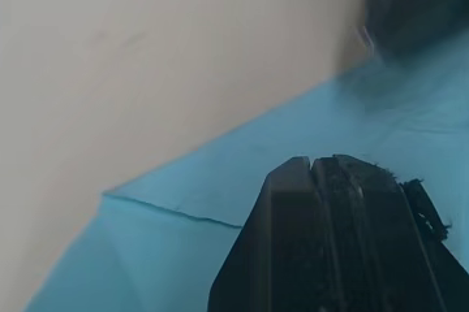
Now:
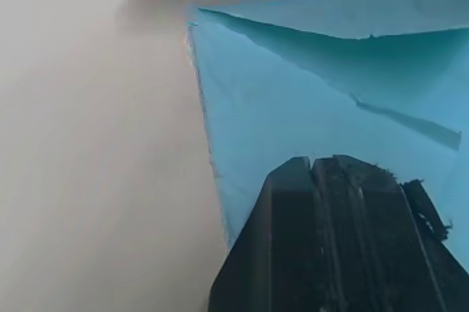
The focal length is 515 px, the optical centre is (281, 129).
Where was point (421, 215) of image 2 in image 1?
on the gripper
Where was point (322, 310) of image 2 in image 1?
on the gripper
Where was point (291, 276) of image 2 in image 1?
on the gripper
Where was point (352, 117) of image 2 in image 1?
hidden
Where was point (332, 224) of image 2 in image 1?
on the gripper
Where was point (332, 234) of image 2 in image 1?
on the gripper
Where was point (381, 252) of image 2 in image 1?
on the gripper
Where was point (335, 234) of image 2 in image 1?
on the gripper
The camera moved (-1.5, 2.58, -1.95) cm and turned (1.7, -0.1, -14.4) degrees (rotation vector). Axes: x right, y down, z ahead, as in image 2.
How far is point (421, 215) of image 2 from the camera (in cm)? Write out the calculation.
Match in image 1: it moves with the camera, so can't triangulate
Depth by eye ≈ 7.1 cm
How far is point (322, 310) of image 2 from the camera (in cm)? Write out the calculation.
Match in image 1: it moves with the camera, so can't triangulate
Depth by eye ≈ 5.7 cm
